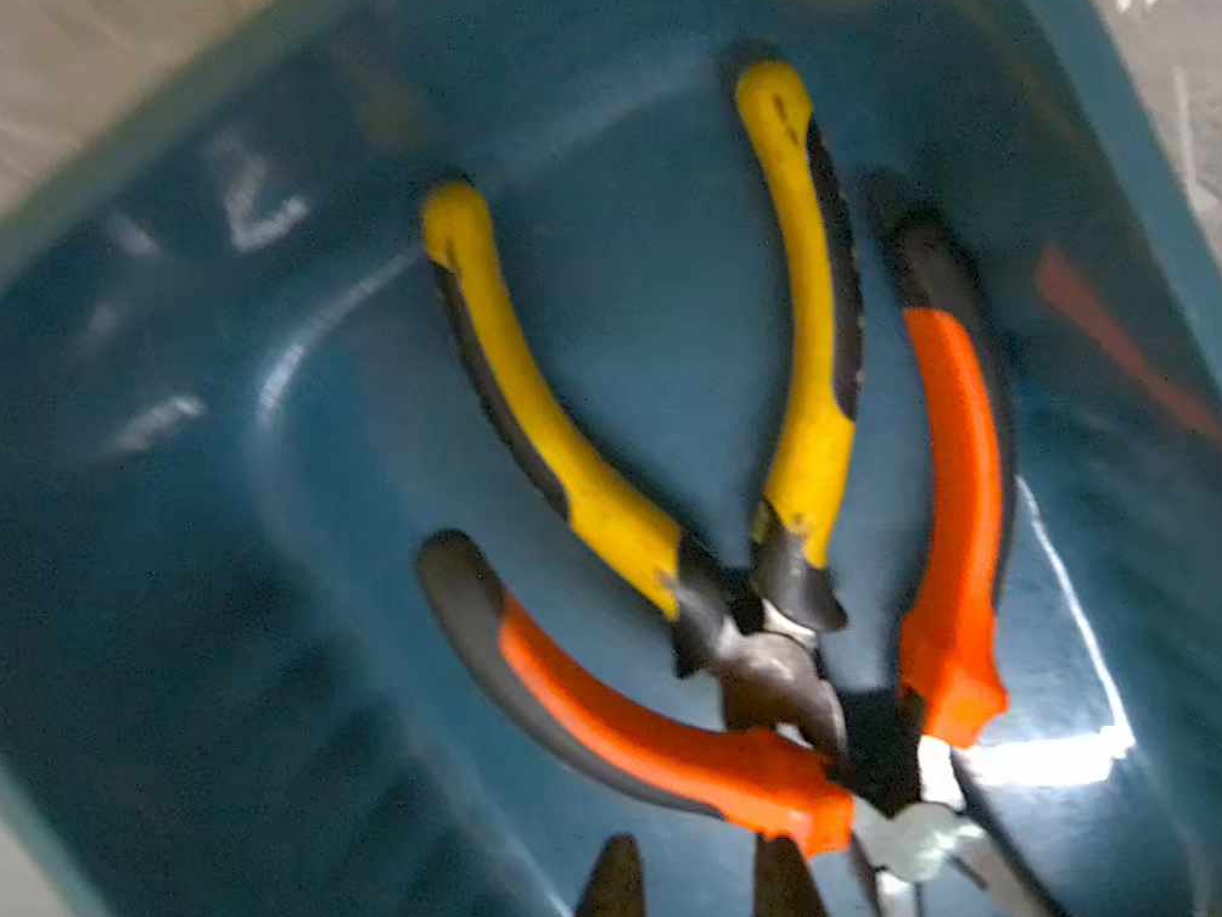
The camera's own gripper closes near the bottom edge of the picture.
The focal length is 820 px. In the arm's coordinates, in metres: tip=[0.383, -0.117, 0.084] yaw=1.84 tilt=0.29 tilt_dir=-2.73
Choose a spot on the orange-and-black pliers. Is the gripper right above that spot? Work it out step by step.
Orange-and-black pliers: at (766, 781)
Going straight down, the gripper lands at: (701, 640)
Gap right in the picture ≈ 0.012 m
Gap up in the picture ≈ -0.019 m
Picture right, in the arm's axes = (cos(yaw), sin(yaw)) = (cos(1.84), sin(1.84)) = (-0.266, 0.964)
Picture up, in the arm's axes = (-sin(yaw), cos(yaw)) = (-0.964, -0.266)
Move = gap right × picture right + gap up × picture up = 0.012 × (-0.266, 0.964) + (-0.019) × (-0.964, -0.266) = (0.015, 0.017) m
Goal = tip + move = (0.383, -0.117) + (0.015, 0.017) = (0.398, -0.100) m
Distance to move = √(0.015² + 0.017²) = 0.023 m
Lined up (within 0.02 m)? 0.023 ≥ 0.02, so no
